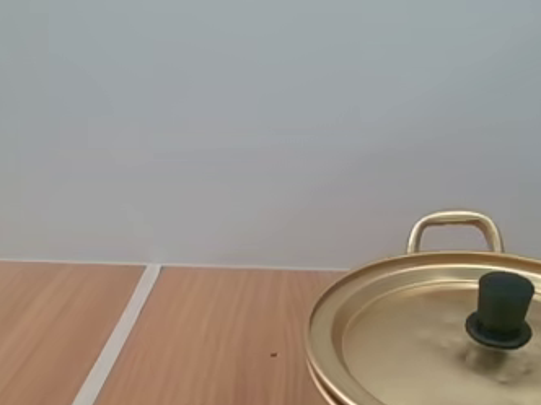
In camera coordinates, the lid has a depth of 0.266 m.
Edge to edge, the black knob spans 0.020 m.
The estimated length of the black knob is 0.033 m.
